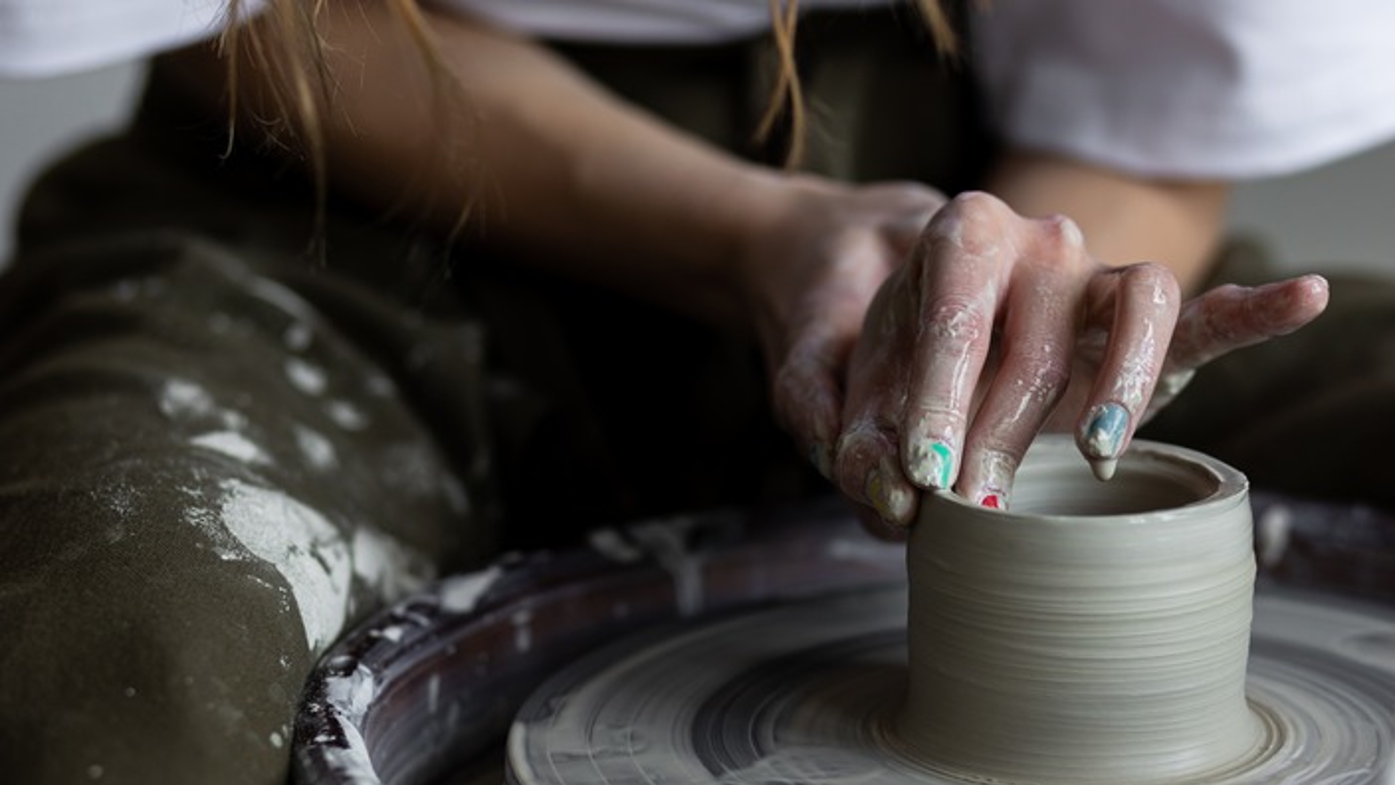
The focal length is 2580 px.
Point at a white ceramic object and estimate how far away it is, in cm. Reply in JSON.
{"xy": [1084, 627], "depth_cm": 67.7}
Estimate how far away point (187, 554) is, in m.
0.715
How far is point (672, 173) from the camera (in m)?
0.965
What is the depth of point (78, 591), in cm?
69.2
